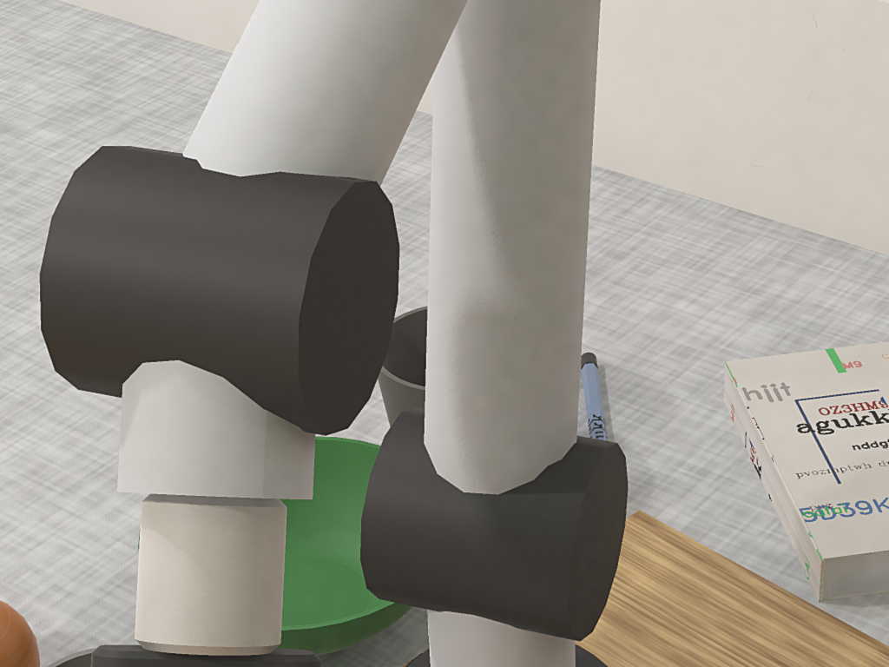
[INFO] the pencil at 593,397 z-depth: 1.26 m
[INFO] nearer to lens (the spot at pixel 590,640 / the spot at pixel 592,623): the spot at pixel 592,623
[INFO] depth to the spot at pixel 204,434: 0.70 m
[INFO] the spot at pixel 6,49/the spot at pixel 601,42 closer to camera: the spot at pixel 601,42
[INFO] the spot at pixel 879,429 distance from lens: 1.19 m
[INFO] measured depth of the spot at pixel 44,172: 1.55 m
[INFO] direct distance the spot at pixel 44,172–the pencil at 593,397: 0.49 m
